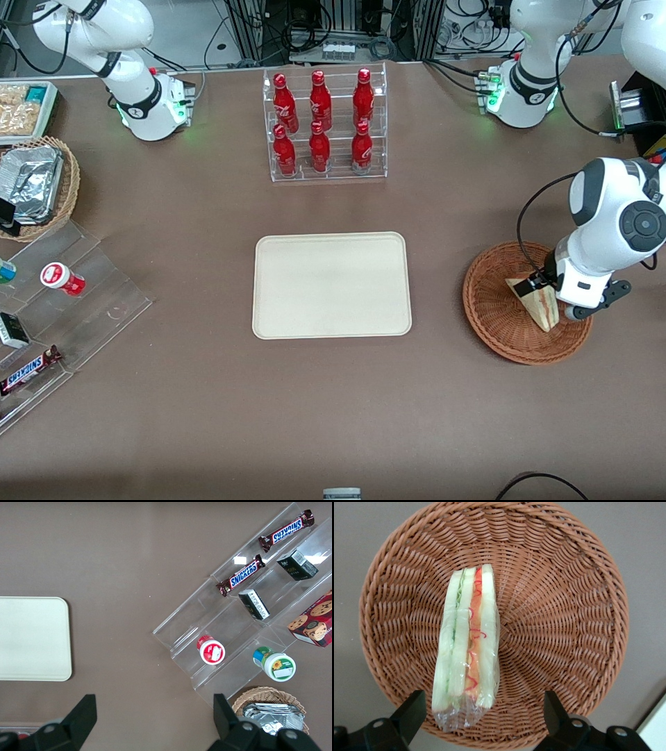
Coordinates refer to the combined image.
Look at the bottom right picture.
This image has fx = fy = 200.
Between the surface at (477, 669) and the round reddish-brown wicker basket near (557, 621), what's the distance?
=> 0.134m
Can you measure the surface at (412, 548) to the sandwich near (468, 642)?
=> 0.120m
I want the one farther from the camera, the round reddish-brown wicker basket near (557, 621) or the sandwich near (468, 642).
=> The round reddish-brown wicker basket
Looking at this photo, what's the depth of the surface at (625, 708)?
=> 0.303m
